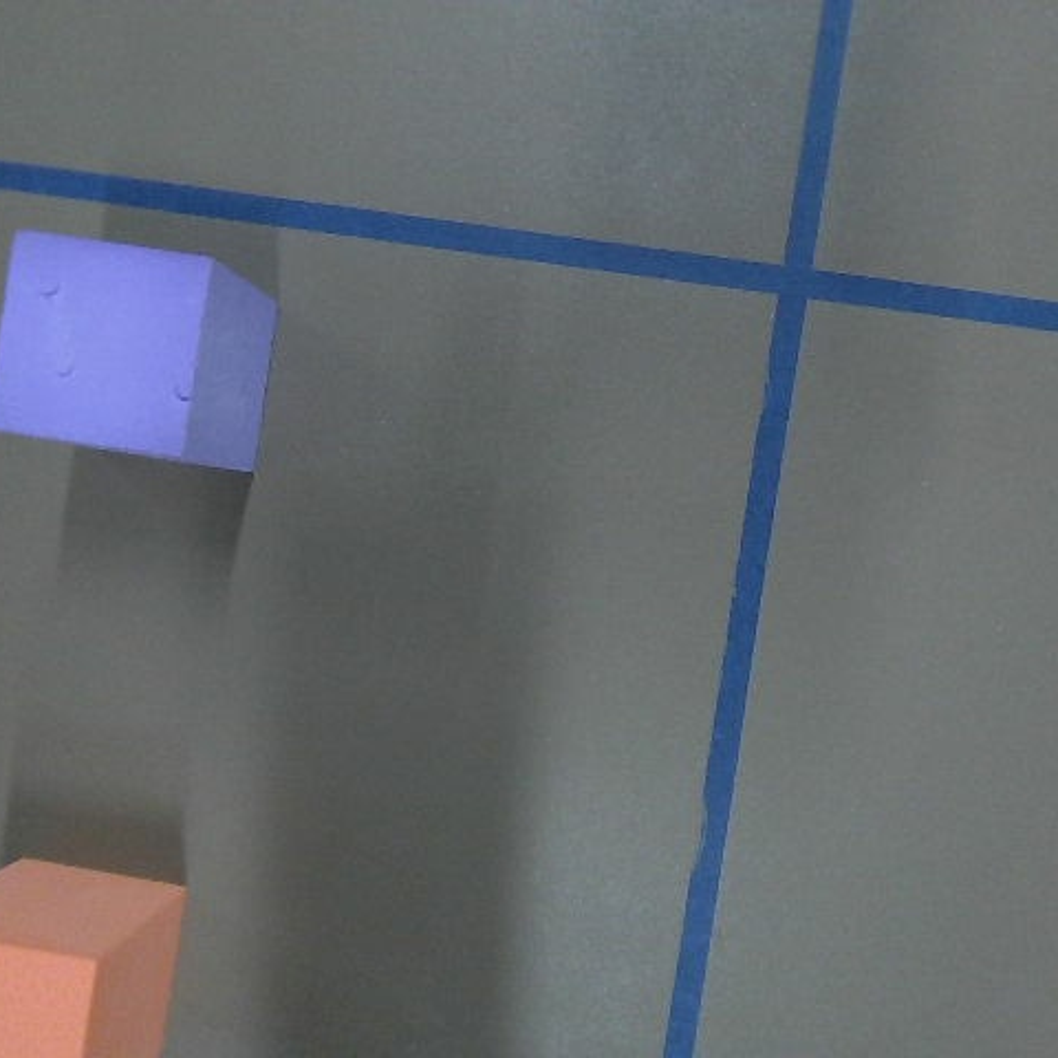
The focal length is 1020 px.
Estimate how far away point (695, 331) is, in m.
0.355
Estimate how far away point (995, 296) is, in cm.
35.2
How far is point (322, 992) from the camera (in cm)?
35.7
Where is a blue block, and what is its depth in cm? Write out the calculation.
Position in the image: (131, 347)
Opposite edges: (1, 329), (268, 371)
Apparent span = sqrt((268 - 1)^2 + (371 - 329)^2) = 270 px
Physical span ≈ 8.2 cm
Distance = focal length * physical span / apparent span = 1020 * 8.2 / 270 = 31.0 cm
